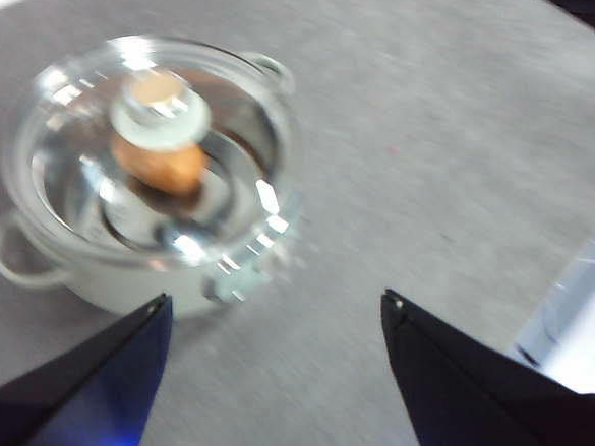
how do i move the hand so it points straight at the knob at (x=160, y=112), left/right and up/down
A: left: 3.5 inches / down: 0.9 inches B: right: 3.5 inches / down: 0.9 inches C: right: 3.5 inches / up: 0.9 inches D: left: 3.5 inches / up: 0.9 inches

D

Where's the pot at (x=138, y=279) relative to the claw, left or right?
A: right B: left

B

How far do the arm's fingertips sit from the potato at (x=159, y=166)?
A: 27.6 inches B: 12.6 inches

B

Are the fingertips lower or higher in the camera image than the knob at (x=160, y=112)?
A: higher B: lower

B

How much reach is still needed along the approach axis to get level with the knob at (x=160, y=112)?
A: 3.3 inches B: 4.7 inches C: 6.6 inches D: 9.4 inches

D

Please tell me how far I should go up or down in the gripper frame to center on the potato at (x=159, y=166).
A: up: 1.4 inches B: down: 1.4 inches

B

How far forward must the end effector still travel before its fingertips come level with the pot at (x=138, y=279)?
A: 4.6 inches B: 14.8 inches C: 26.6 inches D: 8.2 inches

D

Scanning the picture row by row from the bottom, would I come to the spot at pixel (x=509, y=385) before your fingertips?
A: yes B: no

A

